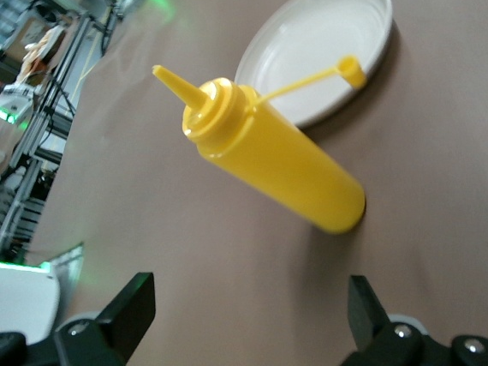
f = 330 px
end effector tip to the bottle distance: 8cm
